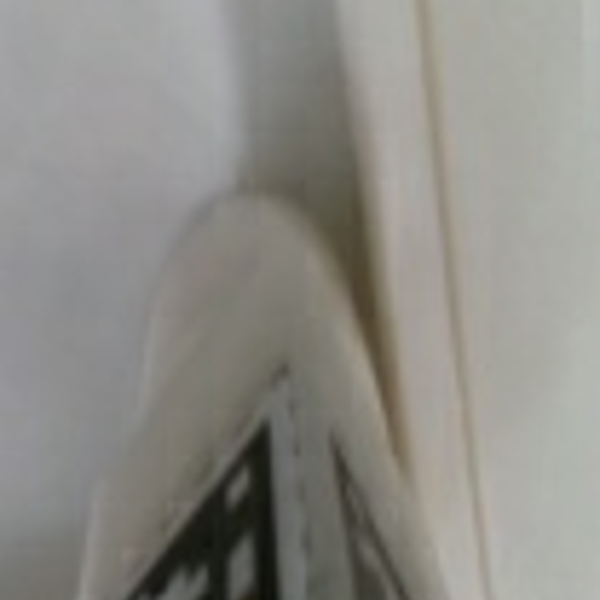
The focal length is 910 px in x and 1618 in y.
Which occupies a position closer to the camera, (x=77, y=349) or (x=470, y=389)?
(x=470, y=389)

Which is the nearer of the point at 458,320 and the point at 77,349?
the point at 458,320

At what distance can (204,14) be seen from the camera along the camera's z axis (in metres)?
0.126

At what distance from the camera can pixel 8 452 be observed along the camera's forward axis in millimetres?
135

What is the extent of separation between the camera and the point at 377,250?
11.4cm

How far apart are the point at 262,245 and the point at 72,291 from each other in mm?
30

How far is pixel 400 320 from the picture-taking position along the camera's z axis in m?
0.109

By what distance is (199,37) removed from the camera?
0.414 ft

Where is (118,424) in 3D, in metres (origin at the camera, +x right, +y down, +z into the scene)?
(-0.027, 0.011, 0.136)

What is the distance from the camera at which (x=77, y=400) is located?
134 mm

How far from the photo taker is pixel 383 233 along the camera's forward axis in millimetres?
108

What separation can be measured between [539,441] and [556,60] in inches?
1.03

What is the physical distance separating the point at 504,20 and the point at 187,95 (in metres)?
0.045

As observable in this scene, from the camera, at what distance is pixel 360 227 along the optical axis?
132mm

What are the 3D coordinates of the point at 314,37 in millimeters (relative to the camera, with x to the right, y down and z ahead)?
(2, -20, 128)

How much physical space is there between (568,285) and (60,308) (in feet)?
0.229

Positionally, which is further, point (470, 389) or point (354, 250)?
point (354, 250)

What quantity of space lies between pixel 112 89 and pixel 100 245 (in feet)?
0.042

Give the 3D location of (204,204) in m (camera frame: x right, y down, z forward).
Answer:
(-0.014, -0.008, 0.131)

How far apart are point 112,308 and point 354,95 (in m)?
0.039

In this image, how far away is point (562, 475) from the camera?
11.5 centimetres
